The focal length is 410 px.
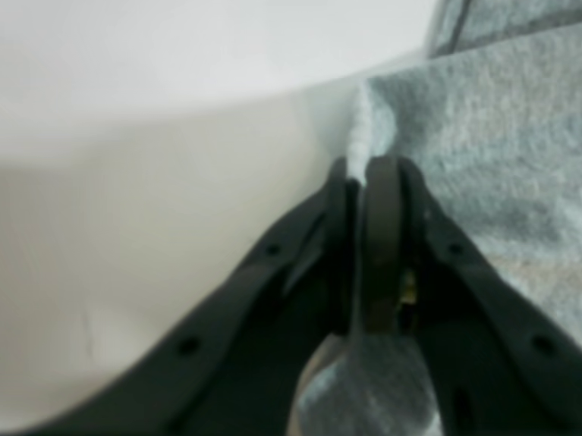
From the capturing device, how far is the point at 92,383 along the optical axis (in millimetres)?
146

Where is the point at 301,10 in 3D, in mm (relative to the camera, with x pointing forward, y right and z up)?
(117, 3, 59)

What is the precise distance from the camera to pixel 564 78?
4.56 inches

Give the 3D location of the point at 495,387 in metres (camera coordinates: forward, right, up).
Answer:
(0.061, 0.032, -0.027)

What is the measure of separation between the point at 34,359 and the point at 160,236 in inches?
2.15

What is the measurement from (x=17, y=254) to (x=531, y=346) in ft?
0.450

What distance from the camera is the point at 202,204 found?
13.2cm

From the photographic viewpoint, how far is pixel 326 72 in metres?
0.122

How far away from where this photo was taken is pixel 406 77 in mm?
119

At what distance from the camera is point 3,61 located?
0.121 m

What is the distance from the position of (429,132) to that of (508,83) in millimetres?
29

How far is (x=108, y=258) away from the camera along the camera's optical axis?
0.445 ft

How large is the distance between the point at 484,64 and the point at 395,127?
33mm

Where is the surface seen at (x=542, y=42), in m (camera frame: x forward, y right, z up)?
(0.114, 0.078, 0.055)

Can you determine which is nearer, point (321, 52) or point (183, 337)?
point (183, 337)

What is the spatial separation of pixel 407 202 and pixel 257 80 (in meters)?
0.058

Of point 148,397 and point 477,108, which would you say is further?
point 477,108

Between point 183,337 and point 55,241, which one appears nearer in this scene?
point 183,337

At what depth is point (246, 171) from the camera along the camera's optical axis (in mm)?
129

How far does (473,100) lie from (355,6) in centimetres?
4.5

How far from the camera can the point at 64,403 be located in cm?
14.8
